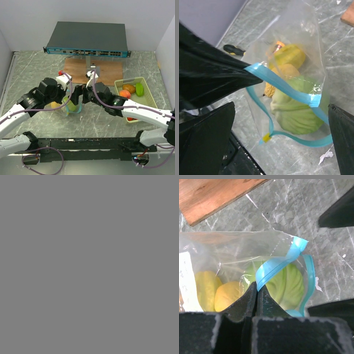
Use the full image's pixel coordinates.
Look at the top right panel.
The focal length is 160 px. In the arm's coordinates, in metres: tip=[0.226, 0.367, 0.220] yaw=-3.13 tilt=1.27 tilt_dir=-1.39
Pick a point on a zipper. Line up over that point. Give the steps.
Zipper: at (286, 89)
Where the gripper would land: (322, 123)
Offset right in the image ≈ -0.003 m
Offset up in the image ≈ 0.023 m
Image right, in the arm's axes = (cos(yaw), sin(yaw)) = (cos(-3.13), sin(-3.13)) = (-1.000, -0.012)
Image up, in the arm's axes = (-sin(yaw), cos(yaw)) = (0.012, -1.000)
Move = offset right · image right + offset up · image up = -0.003 · (-1.000, -0.012) + 0.023 · (0.012, -1.000) = (0.003, -0.023) m
Target = tip + move = (0.226, 0.367) + (0.003, -0.023) = (0.229, 0.344) m
Distance to move = √(0.003² + (-0.023)²) = 0.023 m
Lined up before the move (within 0.02 m)? 0.023 ≥ 0.02, so no
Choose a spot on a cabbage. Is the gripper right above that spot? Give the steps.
Cabbage: at (293, 109)
Where the gripper would land: (322, 123)
Offset right in the image ≈ -0.031 m
Offset up in the image ≈ 0.017 m
Image right, in the arm's axes = (cos(yaw), sin(yaw)) = (cos(-3.13), sin(-3.13)) = (-1.000, -0.012)
Image up, in the arm's axes = (-sin(yaw), cos(yaw)) = (0.012, -1.000)
Move = offset right · image right + offset up · image up = -0.031 · (-1.000, -0.012) + 0.017 · (0.012, -1.000) = (0.031, -0.017) m
Target = tip + move = (0.226, 0.367) + (0.031, -0.017) = (0.257, 0.350) m
Distance to move = √(0.031² + (-0.017)²) = 0.035 m
Lined up (within 0.02 m)? 0.035 ≥ 0.02, so no
